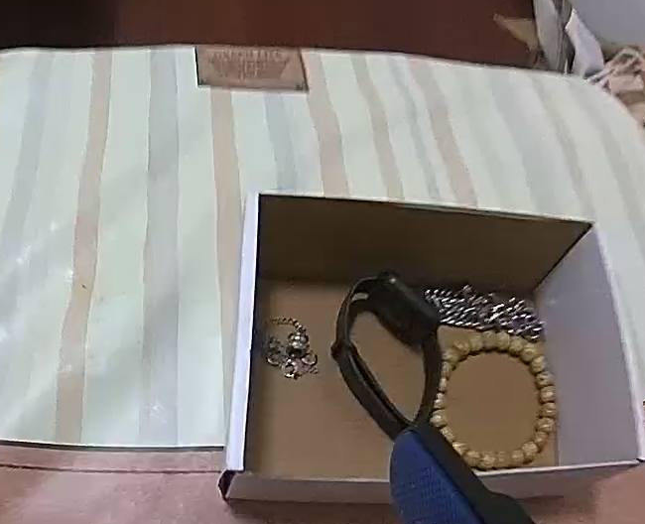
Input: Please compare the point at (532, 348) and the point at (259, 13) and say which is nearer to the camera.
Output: the point at (532, 348)
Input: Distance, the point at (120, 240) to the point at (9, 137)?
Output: about 11.0 cm
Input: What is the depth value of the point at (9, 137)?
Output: about 33.9 cm
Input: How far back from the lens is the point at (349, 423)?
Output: about 29.1 cm
